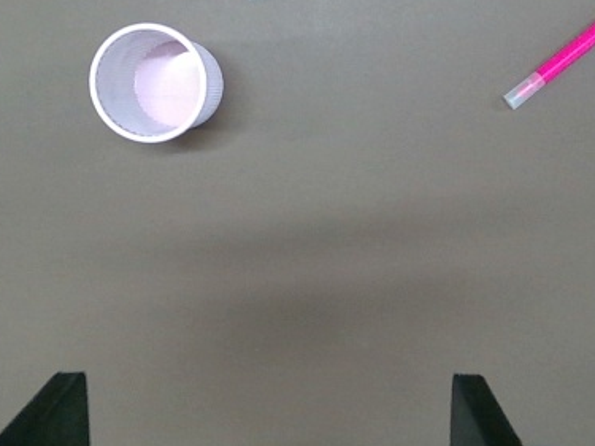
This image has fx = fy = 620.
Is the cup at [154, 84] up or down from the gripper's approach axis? Up.
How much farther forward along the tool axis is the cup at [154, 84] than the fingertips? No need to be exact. Approximately 40 centimeters.
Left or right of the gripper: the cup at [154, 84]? Left.
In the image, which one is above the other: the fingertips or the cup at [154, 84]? The cup at [154, 84].
